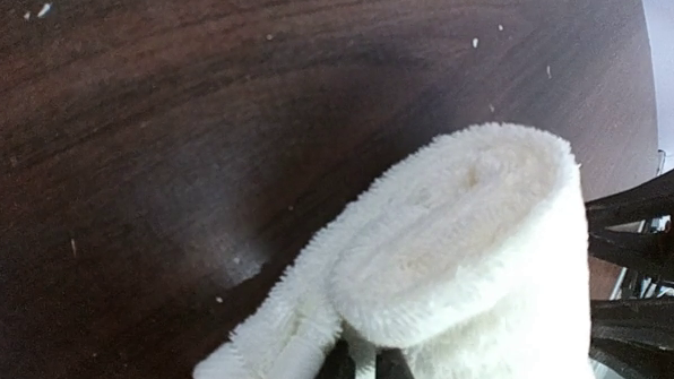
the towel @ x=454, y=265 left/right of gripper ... right
